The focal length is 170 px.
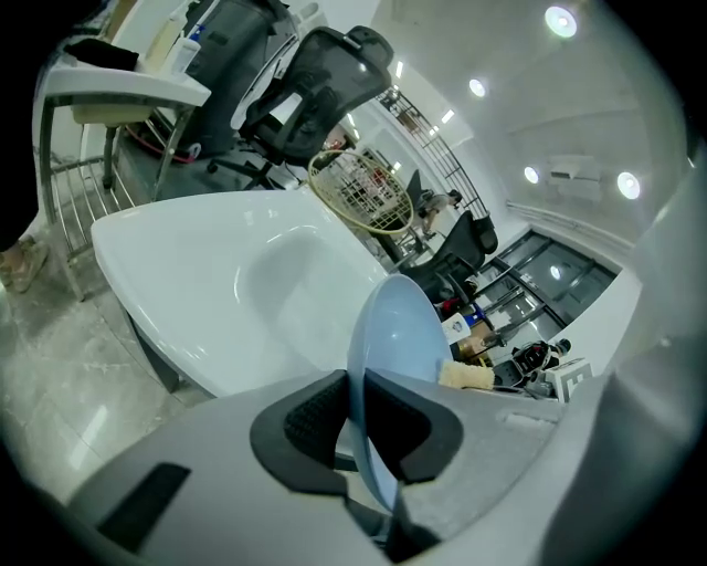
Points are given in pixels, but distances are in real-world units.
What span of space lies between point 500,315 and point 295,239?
14.799 ft

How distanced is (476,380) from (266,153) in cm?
108.1

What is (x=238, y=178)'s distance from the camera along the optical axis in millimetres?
894

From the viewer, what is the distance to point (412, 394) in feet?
0.226

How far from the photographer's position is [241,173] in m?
0.805

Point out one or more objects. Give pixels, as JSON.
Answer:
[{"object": "plate", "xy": [397, 332]}, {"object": "wire basket", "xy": [359, 188]}]

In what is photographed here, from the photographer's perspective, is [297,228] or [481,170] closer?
[297,228]

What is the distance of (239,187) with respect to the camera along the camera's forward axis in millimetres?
876

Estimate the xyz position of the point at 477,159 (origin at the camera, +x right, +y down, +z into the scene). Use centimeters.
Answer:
(331.8, -326.0, 305.9)

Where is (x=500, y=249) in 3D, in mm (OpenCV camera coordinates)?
(4160, -998, 3600)

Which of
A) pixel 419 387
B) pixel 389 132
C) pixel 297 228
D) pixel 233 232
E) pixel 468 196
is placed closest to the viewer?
pixel 419 387

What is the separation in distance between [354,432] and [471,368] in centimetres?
20.4

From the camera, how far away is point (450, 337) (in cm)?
42.4

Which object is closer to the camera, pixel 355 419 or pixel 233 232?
pixel 355 419

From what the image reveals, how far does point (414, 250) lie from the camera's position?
1.073 m

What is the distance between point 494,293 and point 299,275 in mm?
4790

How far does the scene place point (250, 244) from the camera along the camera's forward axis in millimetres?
154

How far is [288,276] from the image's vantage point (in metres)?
0.282
